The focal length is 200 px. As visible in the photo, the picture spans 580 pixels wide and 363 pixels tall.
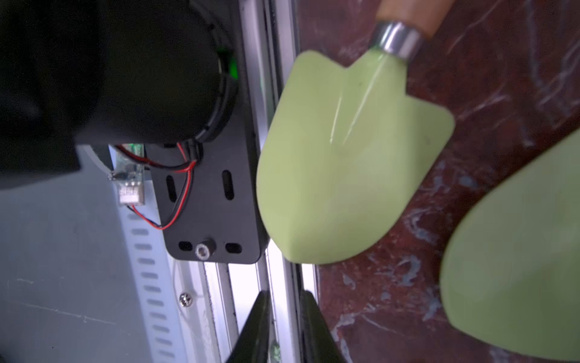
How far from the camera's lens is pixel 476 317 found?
0.10 metres

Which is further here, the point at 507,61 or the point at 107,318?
the point at 107,318

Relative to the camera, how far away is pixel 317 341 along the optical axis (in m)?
0.07

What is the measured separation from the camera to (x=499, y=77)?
8.3cm

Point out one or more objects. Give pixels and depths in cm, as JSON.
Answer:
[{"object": "metal rail", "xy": [266, 37], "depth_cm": 10.4}, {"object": "green shovel", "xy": [346, 157], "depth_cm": 8.7}]

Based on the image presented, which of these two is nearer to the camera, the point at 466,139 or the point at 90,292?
the point at 466,139

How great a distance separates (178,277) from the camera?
149 millimetres

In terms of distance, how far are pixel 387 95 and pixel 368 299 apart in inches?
3.93

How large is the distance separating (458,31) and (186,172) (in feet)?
0.47

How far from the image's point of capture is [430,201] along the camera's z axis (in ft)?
0.32

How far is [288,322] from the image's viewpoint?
132 millimetres

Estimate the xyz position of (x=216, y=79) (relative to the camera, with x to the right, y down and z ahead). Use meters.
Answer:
(-0.033, -0.046, 0.098)

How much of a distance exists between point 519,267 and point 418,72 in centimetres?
9.2

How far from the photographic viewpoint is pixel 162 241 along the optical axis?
14.8 cm

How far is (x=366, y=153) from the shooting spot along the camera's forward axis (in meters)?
0.09

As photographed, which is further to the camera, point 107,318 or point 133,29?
point 107,318

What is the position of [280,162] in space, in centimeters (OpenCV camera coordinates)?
(-0.2, -0.9, 9.5)

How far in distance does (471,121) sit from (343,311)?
111 mm
